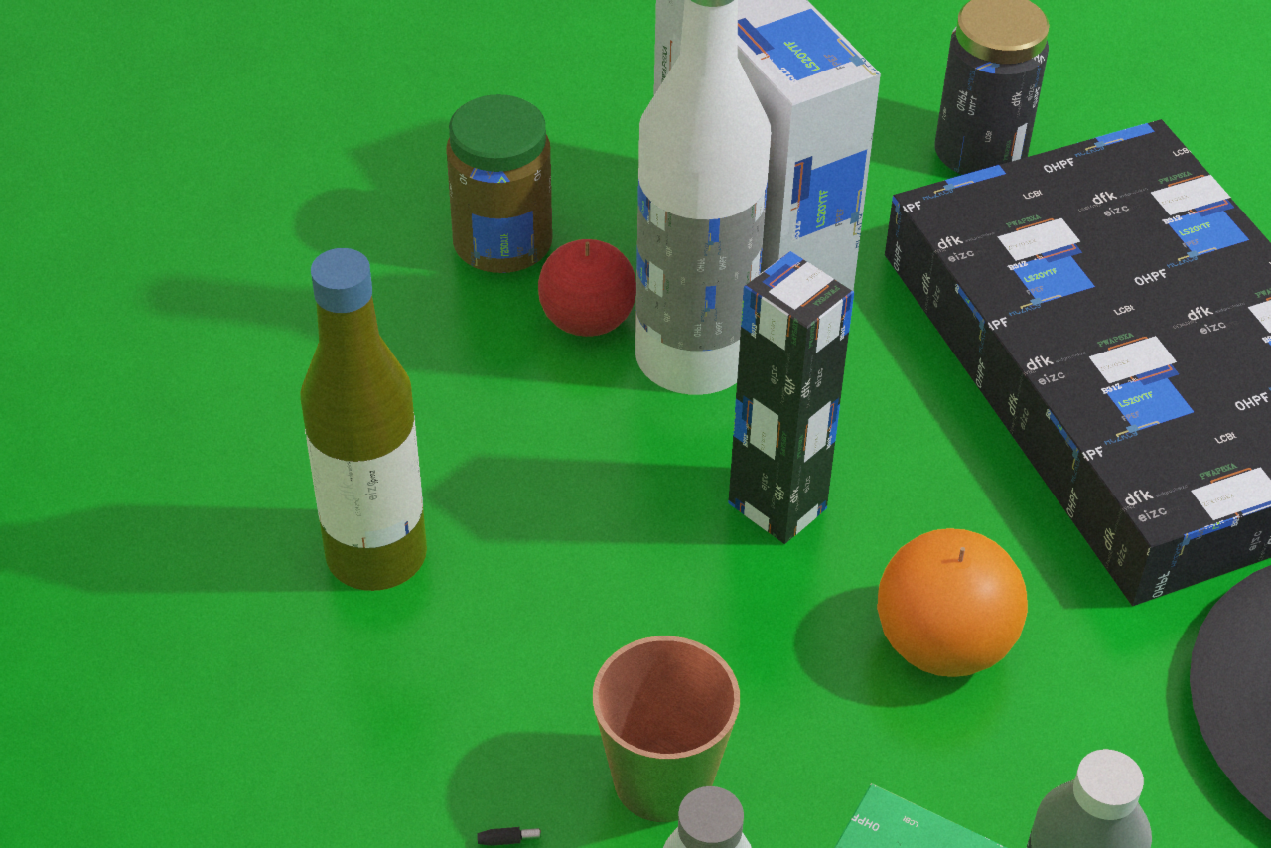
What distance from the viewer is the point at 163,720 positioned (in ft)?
3.855

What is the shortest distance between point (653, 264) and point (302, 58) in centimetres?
42.0

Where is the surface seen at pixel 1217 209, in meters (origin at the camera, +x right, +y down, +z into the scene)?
(0.378, -0.139, 1.380)

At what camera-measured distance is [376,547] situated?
1.207 meters

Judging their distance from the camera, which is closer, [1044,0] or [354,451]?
[354,451]

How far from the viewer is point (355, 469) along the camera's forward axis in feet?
3.789

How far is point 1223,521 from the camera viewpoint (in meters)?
1.207

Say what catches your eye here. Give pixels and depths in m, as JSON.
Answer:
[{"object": "box", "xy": [788, 394], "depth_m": 1.171}, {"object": "jar", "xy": [499, 184], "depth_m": 1.346}]

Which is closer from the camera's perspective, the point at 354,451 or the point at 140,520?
the point at 354,451

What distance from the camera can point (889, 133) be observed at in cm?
151.1

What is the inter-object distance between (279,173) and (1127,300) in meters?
0.581

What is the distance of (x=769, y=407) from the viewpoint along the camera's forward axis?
3.913 ft

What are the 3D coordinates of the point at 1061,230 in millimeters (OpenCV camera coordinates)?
(273, -124, 1364)

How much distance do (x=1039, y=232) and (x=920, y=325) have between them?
0.096 metres

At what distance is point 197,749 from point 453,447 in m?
0.254

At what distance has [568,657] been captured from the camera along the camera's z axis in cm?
120.6

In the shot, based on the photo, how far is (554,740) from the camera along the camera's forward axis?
117.0cm

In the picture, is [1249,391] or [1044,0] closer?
[1249,391]
